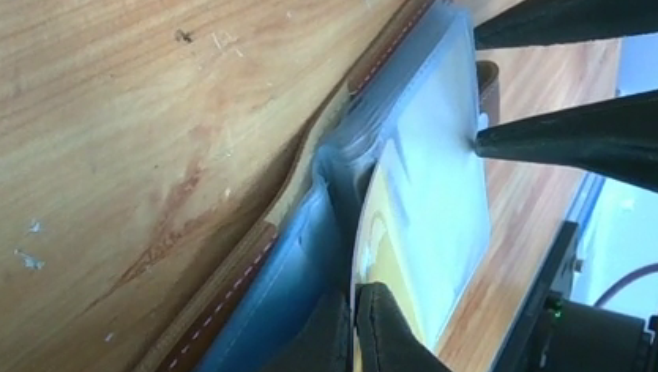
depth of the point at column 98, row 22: 9.4 centimetres
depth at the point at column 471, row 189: 20.5 centimetres
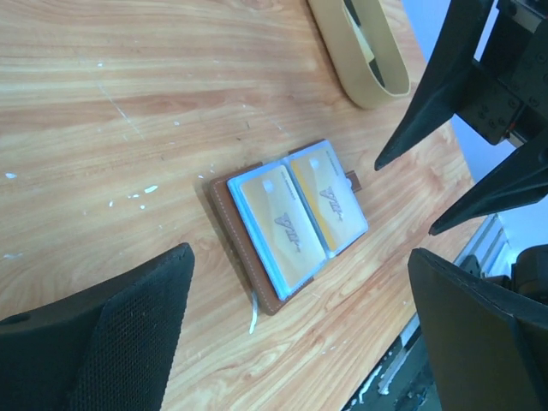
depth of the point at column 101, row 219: 21.3 centimetres
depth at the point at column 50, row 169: 20.4 centimetres
